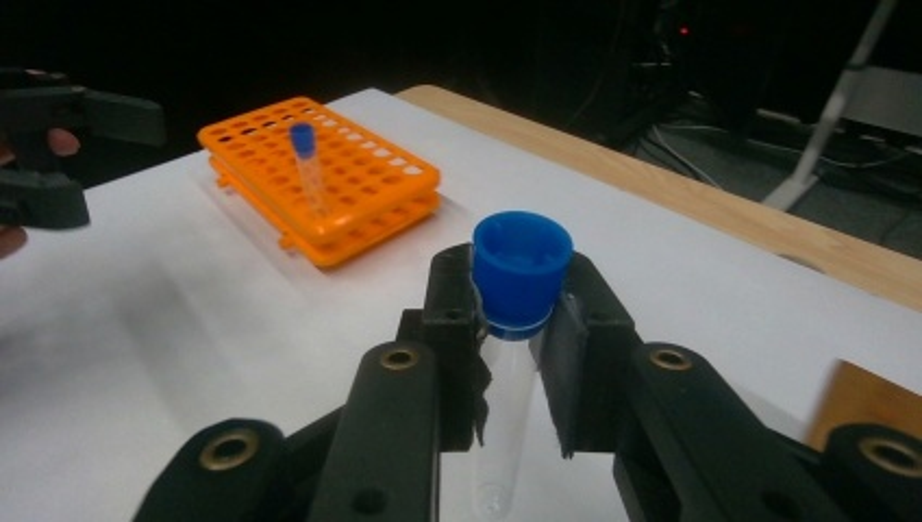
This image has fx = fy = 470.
which one closer to camera, the orange plastic tray located at (379,179) or the blue cap located at (522,244)? Reply in plain English.
The blue cap is in front.
How wide should I open the fingers to get around the blue cap located at (522,244)? Use mm. Reply in plain English.
Close to 15 mm.
How long do you think the blue cap located at (522,244) is? Use mm. Reply in plain English.
22 mm end to end.
Estimate how far the orange plastic tray located at (379,179) lies from the blue cap located at (522,244) in the physical scene. Use mm. Reply in plain English.
About 312 mm.
